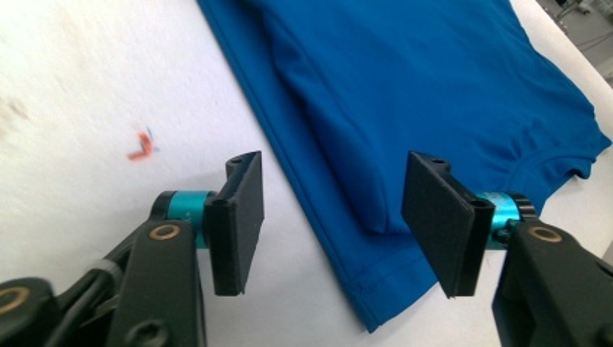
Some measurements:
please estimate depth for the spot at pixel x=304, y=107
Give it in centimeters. I'd say 14.9 cm.
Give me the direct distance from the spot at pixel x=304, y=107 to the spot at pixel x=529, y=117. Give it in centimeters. 20.3 cm
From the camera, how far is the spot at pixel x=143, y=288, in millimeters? Maybe 54 mm.
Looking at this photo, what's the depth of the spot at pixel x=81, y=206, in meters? It's 0.094 m away.
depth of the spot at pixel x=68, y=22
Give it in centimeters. Its depth is about 11.8 cm.
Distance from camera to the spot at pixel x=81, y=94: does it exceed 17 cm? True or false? false
